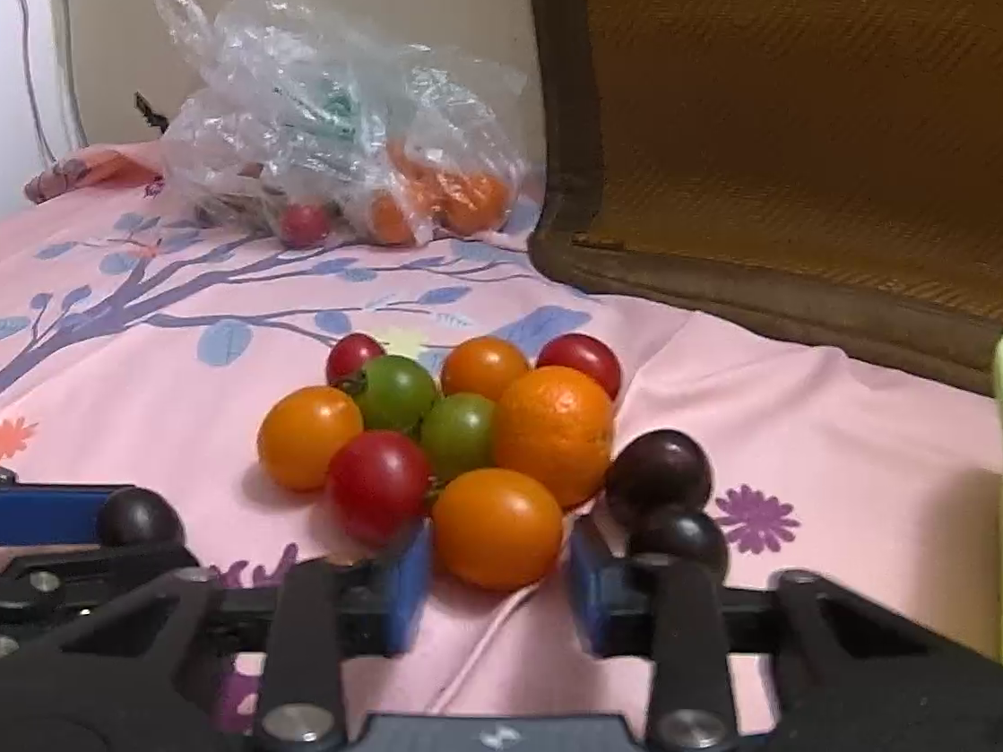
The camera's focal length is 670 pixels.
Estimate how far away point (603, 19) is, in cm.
32.2
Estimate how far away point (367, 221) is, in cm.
37.7
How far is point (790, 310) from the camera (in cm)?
27.6
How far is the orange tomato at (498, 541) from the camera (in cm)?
16.6
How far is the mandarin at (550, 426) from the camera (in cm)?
18.2
